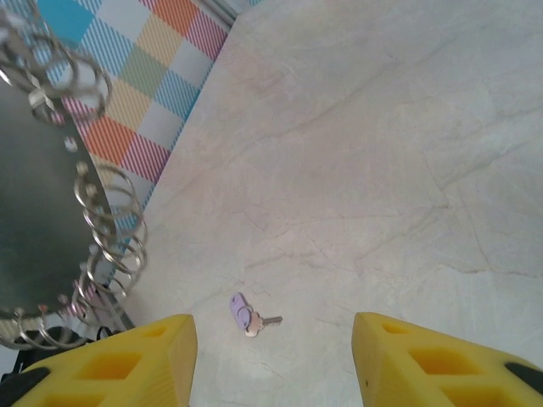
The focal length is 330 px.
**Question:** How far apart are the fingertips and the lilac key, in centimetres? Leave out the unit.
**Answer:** 29.6

